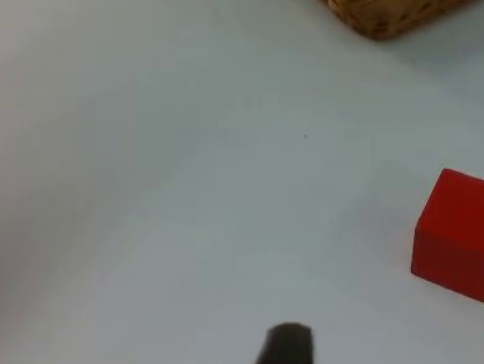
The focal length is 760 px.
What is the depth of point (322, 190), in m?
0.502
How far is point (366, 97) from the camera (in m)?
0.556
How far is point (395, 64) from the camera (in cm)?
57.7
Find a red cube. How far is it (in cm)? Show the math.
Location: (467, 227)
Endpoints: (446, 286), (483, 180)
Span in the image = √((483 - 446)² + (286 - 180)²) = 112 px
True span ≈ 6.5 cm
Distance from the camera = focal length · true span / span in the image = 760 · 6.5 / 112 = 44.1 cm
